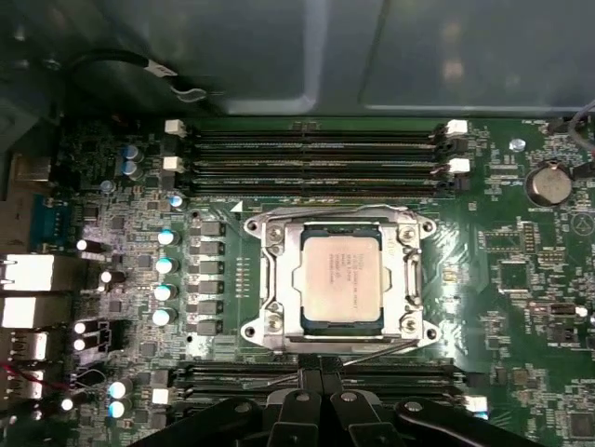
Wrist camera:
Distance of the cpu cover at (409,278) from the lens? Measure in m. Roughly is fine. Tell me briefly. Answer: Approximately 0.19 m.
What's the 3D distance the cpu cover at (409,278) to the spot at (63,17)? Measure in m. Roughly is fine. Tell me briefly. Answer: About 0.19 m.
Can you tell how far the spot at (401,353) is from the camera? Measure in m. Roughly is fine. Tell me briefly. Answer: The spot at (401,353) sits about 0.19 m away.
